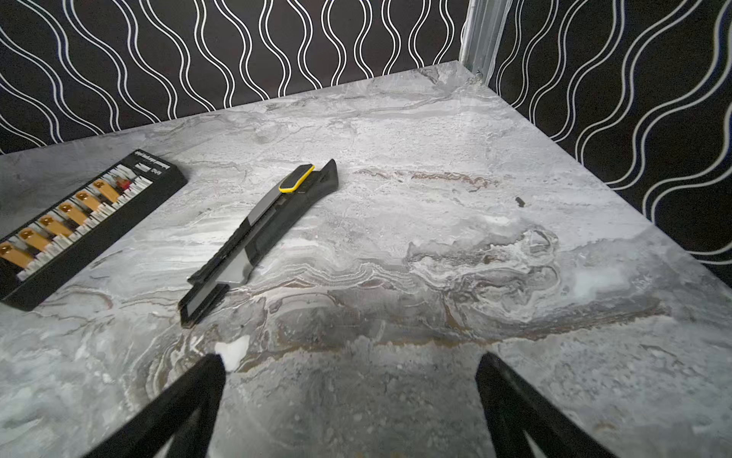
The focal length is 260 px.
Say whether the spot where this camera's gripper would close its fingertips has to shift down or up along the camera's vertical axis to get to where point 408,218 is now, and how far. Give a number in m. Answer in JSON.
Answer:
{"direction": "up", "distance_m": 0.055}

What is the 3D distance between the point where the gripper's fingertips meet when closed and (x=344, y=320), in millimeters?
64

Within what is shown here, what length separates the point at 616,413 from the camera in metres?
0.12

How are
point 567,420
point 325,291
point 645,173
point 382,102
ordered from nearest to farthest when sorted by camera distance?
point 567,420, point 325,291, point 645,173, point 382,102

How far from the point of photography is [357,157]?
0.26 meters

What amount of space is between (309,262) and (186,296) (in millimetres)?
83

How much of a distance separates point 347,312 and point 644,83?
26.0 cm

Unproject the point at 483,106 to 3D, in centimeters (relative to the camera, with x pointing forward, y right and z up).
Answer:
(29.7, 14.9, 12.8)

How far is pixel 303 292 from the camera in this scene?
0.17 metres

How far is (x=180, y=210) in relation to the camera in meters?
0.23

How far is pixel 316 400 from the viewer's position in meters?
0.14

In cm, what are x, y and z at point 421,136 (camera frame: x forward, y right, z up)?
(27.0, 7.0, 8.7)

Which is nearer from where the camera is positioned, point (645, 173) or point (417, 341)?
point (417, 341)

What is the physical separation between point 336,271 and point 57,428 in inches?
6.67

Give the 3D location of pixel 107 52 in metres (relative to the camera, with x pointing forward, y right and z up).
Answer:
(0.320, -0.311, 0.201)

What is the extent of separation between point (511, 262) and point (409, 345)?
0.09 m

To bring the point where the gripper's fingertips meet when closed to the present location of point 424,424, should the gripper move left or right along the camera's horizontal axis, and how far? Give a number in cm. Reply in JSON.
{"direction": "right", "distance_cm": 3.3}

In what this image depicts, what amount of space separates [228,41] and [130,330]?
13.21 inches

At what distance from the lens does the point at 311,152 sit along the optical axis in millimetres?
270

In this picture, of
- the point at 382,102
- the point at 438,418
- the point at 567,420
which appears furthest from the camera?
the point at 382,102

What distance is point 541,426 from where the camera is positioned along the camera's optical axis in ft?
0.22

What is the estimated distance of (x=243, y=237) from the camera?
19.0 centimetres

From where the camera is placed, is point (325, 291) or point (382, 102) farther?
point (382, 102)

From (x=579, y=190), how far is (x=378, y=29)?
31.0 cm

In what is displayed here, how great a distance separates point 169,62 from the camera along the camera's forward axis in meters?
0.34

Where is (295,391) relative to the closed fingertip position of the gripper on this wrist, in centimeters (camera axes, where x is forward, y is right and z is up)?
(4.3, -3.3, -3.3)

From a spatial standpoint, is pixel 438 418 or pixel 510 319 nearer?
pixel 438 418
